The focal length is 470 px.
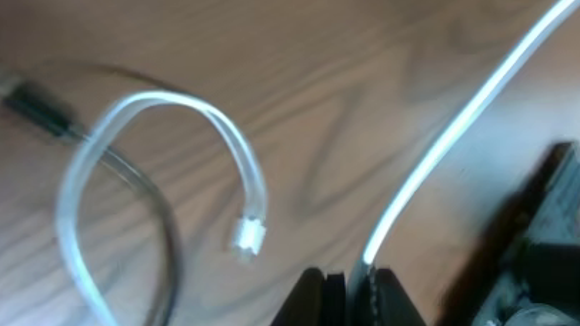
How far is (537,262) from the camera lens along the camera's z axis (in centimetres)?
38.6

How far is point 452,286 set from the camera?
39.2 centimetres

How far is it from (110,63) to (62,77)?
0.078 feet

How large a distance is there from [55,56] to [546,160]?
49.9 centimetres

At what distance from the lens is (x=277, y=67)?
303 mm

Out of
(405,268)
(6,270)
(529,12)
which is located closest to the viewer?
(6,270)

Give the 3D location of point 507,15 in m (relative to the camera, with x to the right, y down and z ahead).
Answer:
(0.244, -0.166, 0.484)

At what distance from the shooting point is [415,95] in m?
0.381

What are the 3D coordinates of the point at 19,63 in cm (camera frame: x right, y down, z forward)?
(-12.2, -4.6, 22.3)

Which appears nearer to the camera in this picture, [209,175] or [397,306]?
[397,306]

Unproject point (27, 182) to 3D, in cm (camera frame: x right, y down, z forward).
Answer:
(-11.6, 0.8, 22.4)

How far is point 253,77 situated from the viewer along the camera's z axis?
0.293m

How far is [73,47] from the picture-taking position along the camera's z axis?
23.6 cm

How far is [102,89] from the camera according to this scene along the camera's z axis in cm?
24.3

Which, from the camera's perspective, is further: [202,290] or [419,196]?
[419,196]

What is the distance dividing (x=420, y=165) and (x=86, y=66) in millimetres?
257

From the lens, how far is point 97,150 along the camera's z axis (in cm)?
24.0

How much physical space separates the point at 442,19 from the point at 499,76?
103mm

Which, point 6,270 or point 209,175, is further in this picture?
point 209,175

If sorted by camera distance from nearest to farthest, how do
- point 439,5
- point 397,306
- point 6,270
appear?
1. point 397,306
2. point 6,270
3. point 439,5

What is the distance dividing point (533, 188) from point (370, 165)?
246 millimetres

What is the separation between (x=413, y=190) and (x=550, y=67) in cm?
31.2

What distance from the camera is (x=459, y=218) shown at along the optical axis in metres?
0.405
